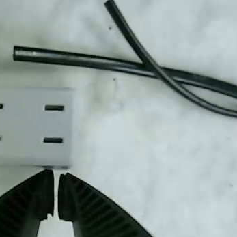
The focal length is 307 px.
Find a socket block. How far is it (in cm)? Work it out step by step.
Position in the image: (11, 133)
Opposite edges: (5, 164), (8, 88)
Apparent size = √((8 − 5)² + (164 − 88)²) = 76 px
Real size ≈ 3.1 cm
Depth = focal length × real size ÷ apparent size = 307 × 3.1 ÷ 76 = 12.5 cm
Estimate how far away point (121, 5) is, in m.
0.126
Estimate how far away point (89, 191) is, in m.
0.121
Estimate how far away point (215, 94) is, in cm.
13.2
